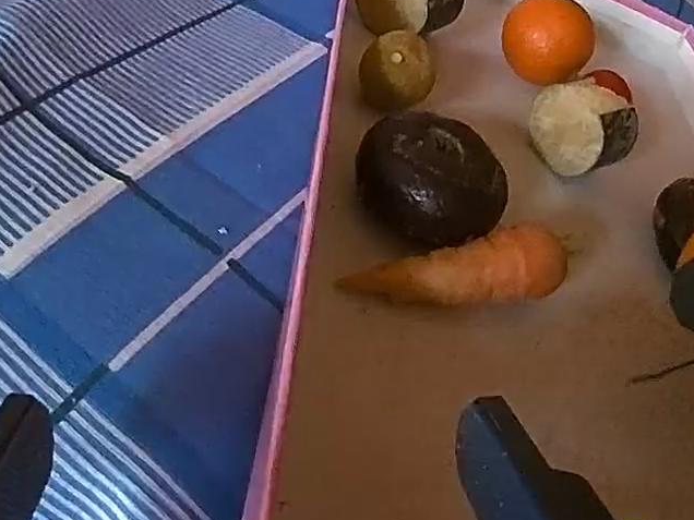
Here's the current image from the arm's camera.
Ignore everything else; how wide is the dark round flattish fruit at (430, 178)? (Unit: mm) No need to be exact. 45
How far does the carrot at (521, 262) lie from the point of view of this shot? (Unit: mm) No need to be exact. 168
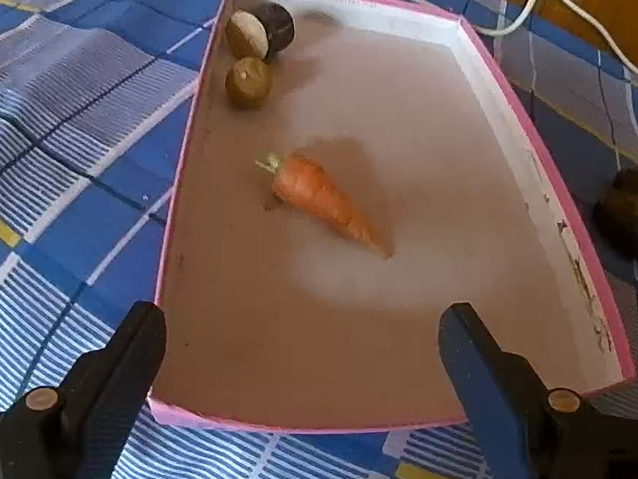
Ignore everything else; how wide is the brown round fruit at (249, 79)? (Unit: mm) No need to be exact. 25
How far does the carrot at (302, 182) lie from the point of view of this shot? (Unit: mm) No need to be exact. 198
